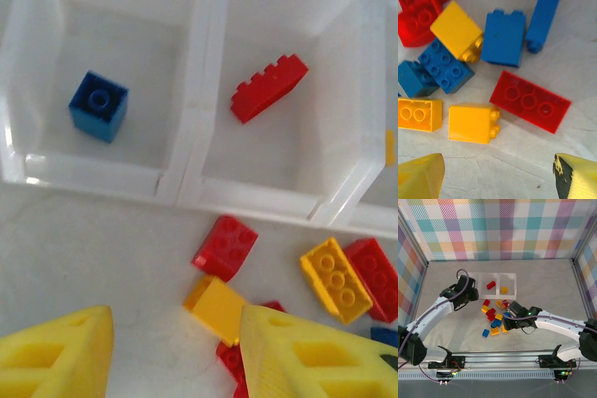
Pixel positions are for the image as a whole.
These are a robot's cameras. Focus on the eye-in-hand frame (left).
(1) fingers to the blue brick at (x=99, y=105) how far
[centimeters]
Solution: Something like 18.6 cm.
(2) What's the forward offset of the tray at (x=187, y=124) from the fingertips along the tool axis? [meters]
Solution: Estimated 0.132 m.
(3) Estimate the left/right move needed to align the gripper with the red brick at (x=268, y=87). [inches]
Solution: 3.0 in right.
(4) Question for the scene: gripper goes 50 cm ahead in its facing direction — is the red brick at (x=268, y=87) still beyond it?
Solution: no
